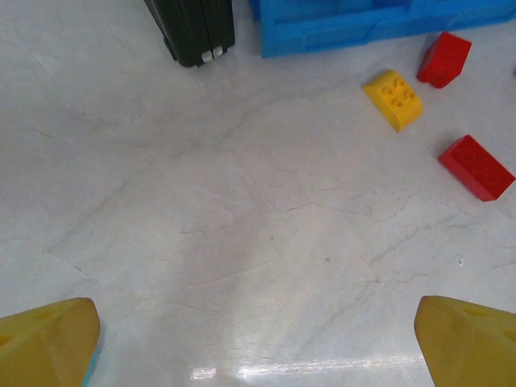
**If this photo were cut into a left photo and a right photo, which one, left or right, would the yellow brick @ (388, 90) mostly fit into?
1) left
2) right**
2

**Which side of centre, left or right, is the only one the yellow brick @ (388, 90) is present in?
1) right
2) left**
1

